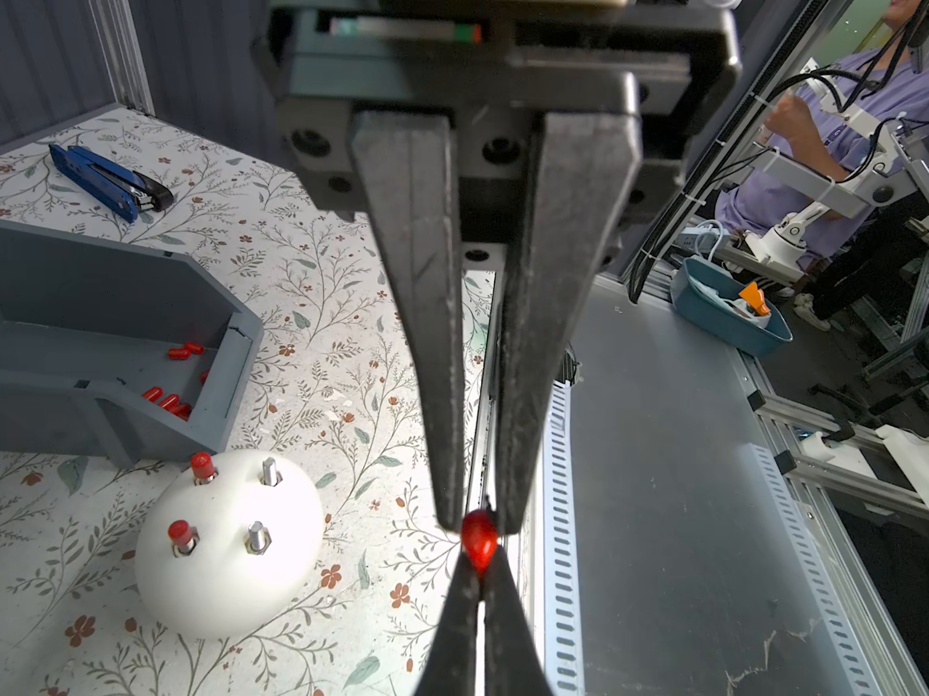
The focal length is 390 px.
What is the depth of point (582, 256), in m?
0.07
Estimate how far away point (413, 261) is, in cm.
7.1
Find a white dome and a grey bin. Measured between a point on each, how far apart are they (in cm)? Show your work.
White dome: at (229, 542), depth ≈ 24.4 cm
Grey bin: at (64, 319), depth ≈ 39.9 cm
Difference in the image plane ≈ 30.0 cm
Depth difference = 39.9 − 24.4 = 15.5 cm
Distance = √(difference in the image plane² + depth difference²) = √(30.0² + 15.5²) = 33.8 cm
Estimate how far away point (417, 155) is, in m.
0.07
